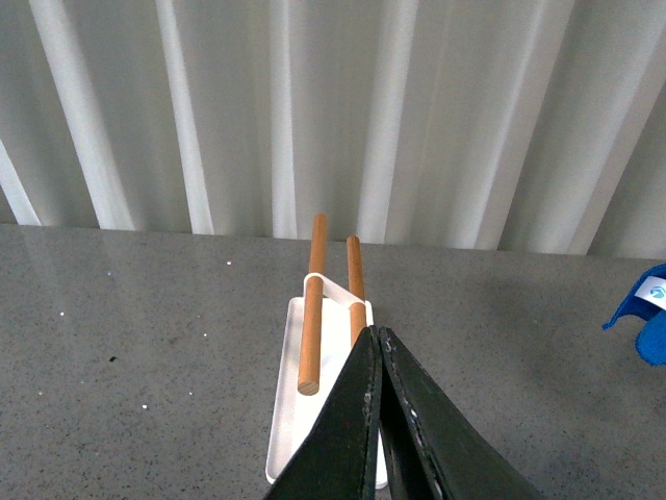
Input: Given the spot at <481, 318> and the spot at <655, 422>, return the one closer to the camera.
Output: the spot at <655, 422>
Input: Given the spot at <293, 354> and the spot at <486, 154>, return the one closer to the camera.
Output: the spot at <293, 354>
Input: Estimate the distance between the camera and the spot at <110, 47>. Answer in mm.
Output: 559 mm
